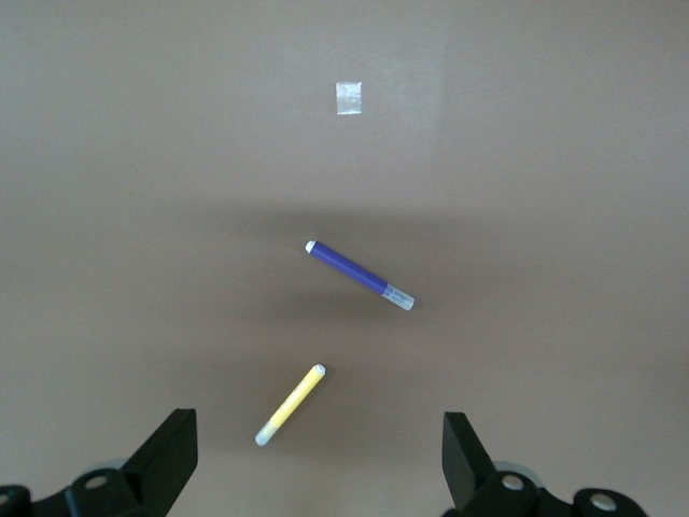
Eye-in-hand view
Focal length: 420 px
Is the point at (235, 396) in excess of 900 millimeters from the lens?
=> Nope
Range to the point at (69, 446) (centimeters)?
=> 53.7 centimeters
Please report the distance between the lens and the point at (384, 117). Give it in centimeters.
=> 41.2 centimeters
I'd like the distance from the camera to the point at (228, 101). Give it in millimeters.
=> 413 millimeters
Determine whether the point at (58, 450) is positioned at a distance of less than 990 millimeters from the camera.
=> Yep
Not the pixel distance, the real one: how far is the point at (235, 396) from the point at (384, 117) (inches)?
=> 14.4 inches
